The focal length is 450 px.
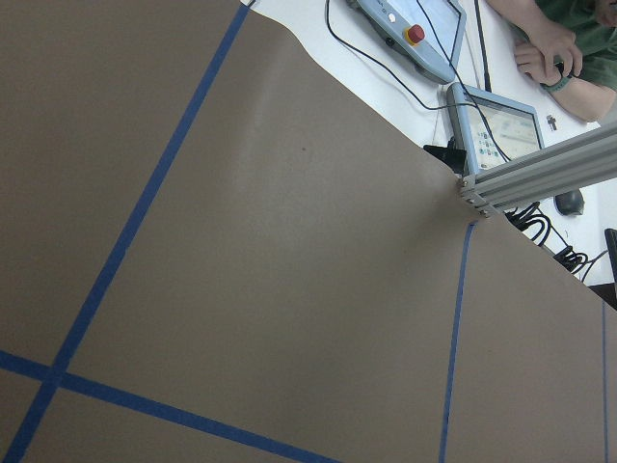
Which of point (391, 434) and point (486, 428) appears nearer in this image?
point (391, 434)

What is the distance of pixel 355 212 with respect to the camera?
0.504m

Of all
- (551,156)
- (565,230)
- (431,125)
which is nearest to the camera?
(551,156)

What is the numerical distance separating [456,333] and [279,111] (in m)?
0.343

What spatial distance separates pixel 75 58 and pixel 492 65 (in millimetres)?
913

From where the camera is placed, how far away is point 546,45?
3.400 ft

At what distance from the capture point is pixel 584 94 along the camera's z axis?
1154 millimetres

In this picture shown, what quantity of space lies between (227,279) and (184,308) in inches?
1.79

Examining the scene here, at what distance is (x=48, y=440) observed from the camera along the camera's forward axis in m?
0.291

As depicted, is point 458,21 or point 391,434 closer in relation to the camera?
point 391,434

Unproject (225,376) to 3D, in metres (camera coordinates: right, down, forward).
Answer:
(-0.070, 0.118, 0.372)

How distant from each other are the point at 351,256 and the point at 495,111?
0.598 meters

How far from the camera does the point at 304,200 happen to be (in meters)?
0.464

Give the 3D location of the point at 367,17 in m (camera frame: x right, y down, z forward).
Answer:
(0.102, -0.375, 0.776)

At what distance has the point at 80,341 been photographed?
0.316 metres

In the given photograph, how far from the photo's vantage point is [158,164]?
14.99 inches

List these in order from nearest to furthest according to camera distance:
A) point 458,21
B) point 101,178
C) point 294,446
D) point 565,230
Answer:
point 101,178 → point 294,446 → point 458,21 → point 565,230

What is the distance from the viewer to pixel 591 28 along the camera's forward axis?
115.6 cm

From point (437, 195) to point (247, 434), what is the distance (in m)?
0.387

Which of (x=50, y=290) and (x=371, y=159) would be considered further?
(x=371, y=159)

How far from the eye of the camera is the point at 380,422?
1.496 feet

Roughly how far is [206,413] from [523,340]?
486mm

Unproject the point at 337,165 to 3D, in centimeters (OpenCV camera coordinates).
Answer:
(3.3, -7.7, 50.5)
